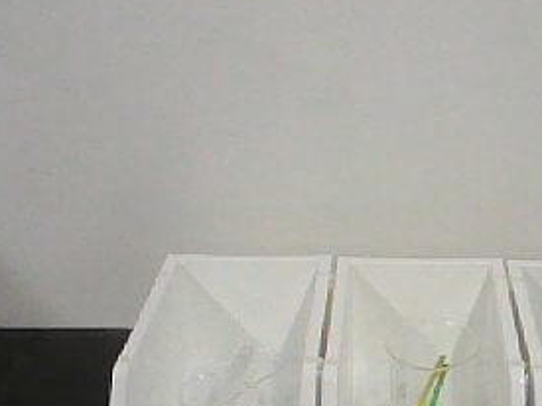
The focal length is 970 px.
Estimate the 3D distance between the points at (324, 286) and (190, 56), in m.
0.242
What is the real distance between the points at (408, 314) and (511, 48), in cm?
26.3
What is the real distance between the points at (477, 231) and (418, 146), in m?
0.106
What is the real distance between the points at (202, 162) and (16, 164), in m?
0.182
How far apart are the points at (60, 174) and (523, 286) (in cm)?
45.6
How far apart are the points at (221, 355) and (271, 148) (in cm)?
20.4
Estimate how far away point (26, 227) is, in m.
0.963
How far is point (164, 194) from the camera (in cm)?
93.9
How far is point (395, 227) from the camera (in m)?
0.956
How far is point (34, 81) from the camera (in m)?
0.900
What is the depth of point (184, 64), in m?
0.881
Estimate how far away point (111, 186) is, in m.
0.937
